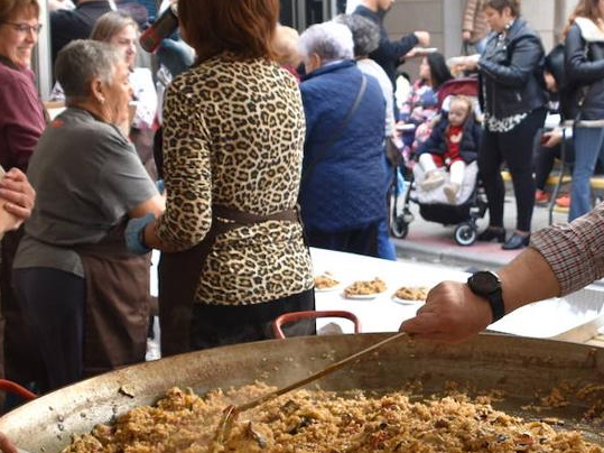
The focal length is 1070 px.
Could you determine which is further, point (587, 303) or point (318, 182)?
point (318, 182)

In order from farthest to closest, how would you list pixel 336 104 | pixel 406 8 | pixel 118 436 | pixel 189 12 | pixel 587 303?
pixel 406 8
pixel 336 104
pixel 587 303
pixel 189 12
pixel 118 436

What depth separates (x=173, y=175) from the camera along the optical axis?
3.07 metres

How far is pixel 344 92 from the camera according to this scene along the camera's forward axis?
504cm

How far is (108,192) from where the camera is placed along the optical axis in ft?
12.2

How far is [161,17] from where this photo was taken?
468 cm

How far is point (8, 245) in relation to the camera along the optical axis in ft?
14.5

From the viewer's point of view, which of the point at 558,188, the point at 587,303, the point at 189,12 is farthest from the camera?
the point at 558,188

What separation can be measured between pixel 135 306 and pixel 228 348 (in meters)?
1.66

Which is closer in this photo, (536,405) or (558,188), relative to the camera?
(536,405)

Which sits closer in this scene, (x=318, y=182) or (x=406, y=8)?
(x=318, y=182)

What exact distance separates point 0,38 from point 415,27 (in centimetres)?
1143

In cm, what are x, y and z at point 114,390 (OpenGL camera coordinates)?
(-38, -33, -216)

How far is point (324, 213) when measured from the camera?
5.18 metres

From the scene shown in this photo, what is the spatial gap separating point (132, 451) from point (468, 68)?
7.92 m

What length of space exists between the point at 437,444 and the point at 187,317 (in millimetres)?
1496

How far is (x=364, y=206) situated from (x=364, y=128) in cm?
39

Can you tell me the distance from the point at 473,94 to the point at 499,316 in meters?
7.17

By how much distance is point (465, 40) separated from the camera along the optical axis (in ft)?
36.0

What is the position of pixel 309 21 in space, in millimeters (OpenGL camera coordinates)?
(112, 2805, -14842)

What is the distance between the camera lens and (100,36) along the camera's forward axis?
530cm

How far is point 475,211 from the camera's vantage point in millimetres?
8766

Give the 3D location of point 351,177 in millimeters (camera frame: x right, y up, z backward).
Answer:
(236, 232, -5125)
